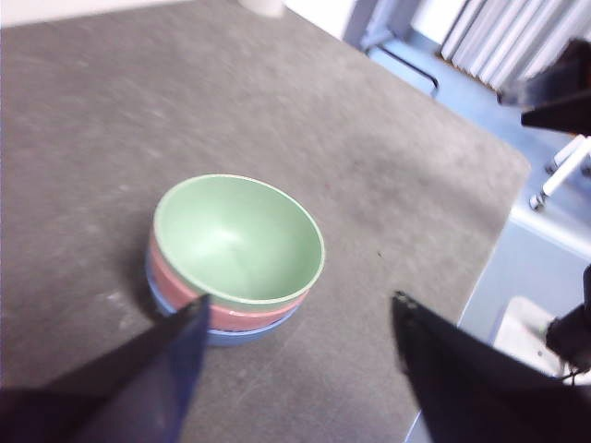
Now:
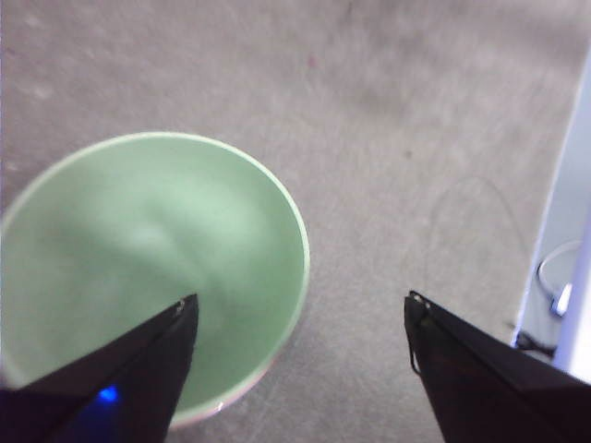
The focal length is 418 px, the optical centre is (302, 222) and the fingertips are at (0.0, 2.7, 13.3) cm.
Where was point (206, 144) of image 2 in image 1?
[270, 190]
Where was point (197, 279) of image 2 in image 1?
[240, 273]
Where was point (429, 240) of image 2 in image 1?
[384, 307]
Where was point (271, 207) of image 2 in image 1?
[302, 239]
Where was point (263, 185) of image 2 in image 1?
[301, 225]
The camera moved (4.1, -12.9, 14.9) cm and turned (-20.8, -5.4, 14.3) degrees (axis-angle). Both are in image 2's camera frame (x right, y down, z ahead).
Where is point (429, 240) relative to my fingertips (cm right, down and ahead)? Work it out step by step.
Match in image 1: (384, 307)
Lens distortion: small
With the camera's turn undone = (384, 307) rotated by (20.8, 5.4, -14.3) degrees = (426, 126)
Shift in y = 126 - 240 = -114 px
Pixels from centre = 126 - 222 = -96 px
Depth = (focal length * move down - pixels from centre * move ahead) / shift = (418 * (-12.9) - (-96) * 14.9) / (-114) = (-5392.2 - (-1430.4)) / (-114) = -3961.8 / (-114) = 34.8 cm
Right of the camera = (x - centre x) * depth / focal length = (429 - 302) * 34.8 / 418 = 10.6 cm
Down from the camera = (y - centre y) * depth / focal length = (240 - 222) * 34.8 / 418 = 1.5 cm
Offset = (right, down, depth) - fingertips = (10.6, 1.5, 34.8) - (0.0, 2.7, 13.3) = (10.6, -1.2, 21.5) cm
Between the fingers? no
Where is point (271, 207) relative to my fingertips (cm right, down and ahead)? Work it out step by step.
Match in image 1: (302, 239)
Lens distortion: small
With the camera's turn undone = (302, 239) rotated by (20.8, 5.4, -14.3) degrees = (327, 78)
Shift in y = 78 - 207 = -129 px
Pixels from centre = 78 - 222 = -144 px
Depth = (focal length * move down - pixels from centre * move ahead) / shift = (418 * (-12.9) - (-144) * 14.9) / (-129) = (-5392.2 - (-2145.6)) / (-129) = -3246.6 / (-129) = 25.2 cm
Right of the camera = (x - centre x) * depth / focal length = (271 - 302) * 25.2 / 418 = -1.9 cm
Down from the camera = (y - centre y) * depth / focal length = (207 - 222) * 25.2 / 418 = -0.9 cm
Offset = (right, down, depth) - fingertips = (-1.9, -0.9, 25.2) - (0.0, 2.7, 13.3) = (-1.9, -3.6, 11.9) cm
Between the fingers? no
